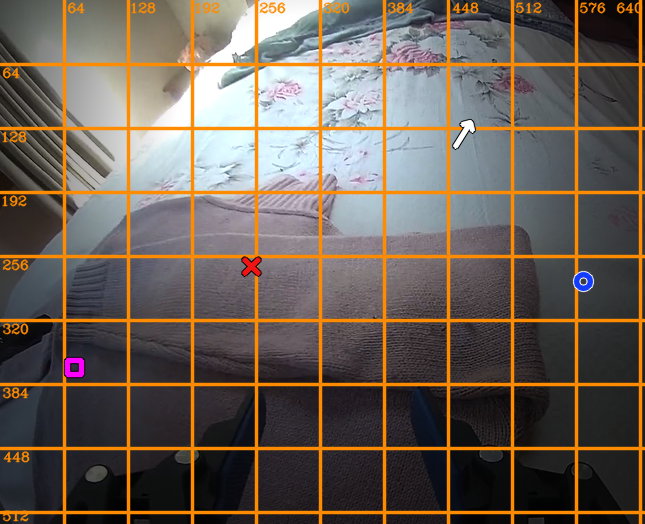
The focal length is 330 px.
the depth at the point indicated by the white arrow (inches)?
The depth at the point indicated by the white arrow is 18.2 inches.
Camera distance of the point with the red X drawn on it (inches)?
From where the picture was taken, the point with the red X drawn on it is about 9.3 inches away.
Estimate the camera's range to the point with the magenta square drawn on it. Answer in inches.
The point with the magenta square drawn on it sits 9.8 inches from the camera.
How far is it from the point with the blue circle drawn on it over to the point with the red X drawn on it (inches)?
Going straight from the point with the blue circle drawn on it to the point with the red X drawn on it covers 9.5 inches.
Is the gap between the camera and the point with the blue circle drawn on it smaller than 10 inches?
Yes
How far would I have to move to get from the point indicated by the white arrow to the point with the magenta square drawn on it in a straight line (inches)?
The point indicated by the white arrow and the point with the magenta square drawn on it sit about 24.9 inches from each other.
